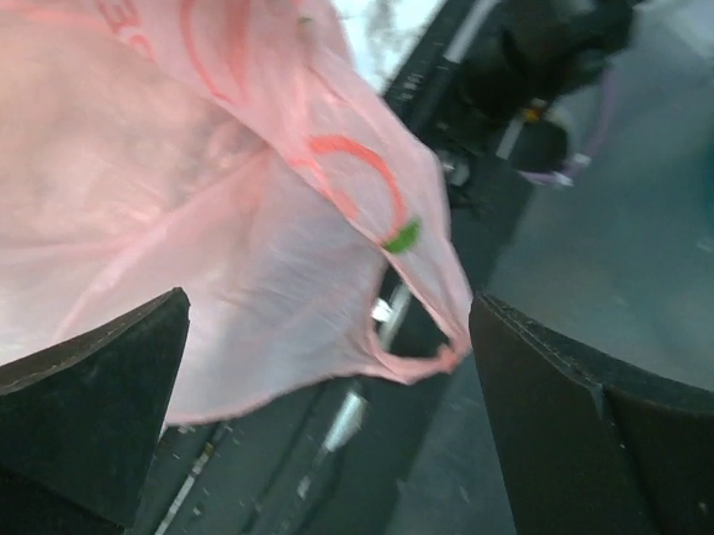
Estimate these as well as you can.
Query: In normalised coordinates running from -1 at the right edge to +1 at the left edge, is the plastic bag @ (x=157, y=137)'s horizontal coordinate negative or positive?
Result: positive
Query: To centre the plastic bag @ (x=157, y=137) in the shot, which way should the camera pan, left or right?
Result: left
